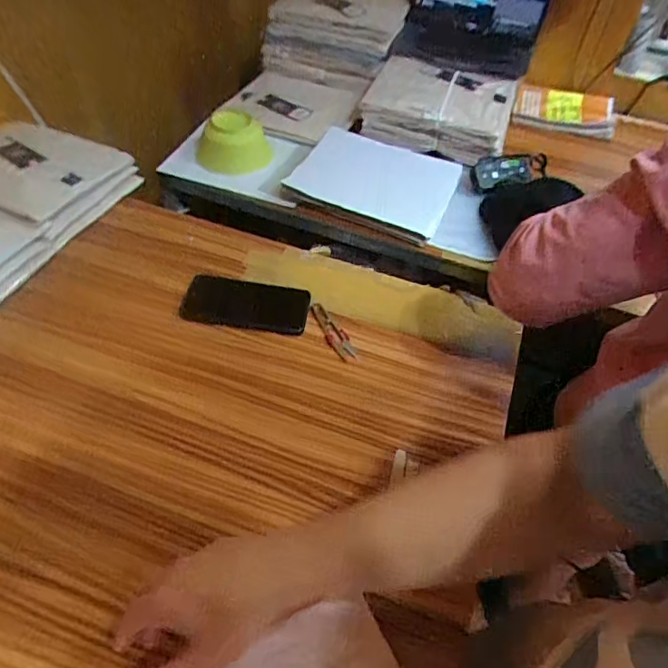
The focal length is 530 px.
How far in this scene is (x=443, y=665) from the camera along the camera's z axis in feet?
1.550

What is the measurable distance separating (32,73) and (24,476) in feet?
2.863

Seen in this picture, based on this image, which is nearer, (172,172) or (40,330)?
(40,330)

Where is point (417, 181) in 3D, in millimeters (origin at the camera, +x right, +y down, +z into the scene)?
(161, -294, 1015)

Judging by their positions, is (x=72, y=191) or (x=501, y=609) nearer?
(x=501, y=609)

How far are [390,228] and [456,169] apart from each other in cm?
24.0

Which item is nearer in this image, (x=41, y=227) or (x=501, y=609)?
(x=501, y=609)

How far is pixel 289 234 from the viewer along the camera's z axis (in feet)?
2.935

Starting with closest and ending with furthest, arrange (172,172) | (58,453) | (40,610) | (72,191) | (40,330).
(40,610)
(58,453)
(40,330)
(72,191)
(172,172)

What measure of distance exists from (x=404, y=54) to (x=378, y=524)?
941 mm

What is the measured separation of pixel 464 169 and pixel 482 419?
1.620 ft

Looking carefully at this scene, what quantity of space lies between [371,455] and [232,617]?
0.263 meters

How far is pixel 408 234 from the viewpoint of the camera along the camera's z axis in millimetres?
809

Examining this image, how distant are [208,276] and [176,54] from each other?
47.7cm

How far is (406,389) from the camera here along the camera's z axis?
65.5cm

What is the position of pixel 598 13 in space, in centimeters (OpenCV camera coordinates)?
(51.0, -61.9, 101.8)

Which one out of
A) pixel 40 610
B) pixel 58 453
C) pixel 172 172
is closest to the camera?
pixel 40 610

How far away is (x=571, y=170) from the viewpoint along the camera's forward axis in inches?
40.58

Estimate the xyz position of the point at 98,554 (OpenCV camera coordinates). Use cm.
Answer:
(-22.7, 21.2, 50.8)

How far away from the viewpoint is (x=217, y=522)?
531mm

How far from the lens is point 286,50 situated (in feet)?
3.378

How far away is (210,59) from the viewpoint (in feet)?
2.991

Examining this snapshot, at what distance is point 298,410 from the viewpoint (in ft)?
2.043
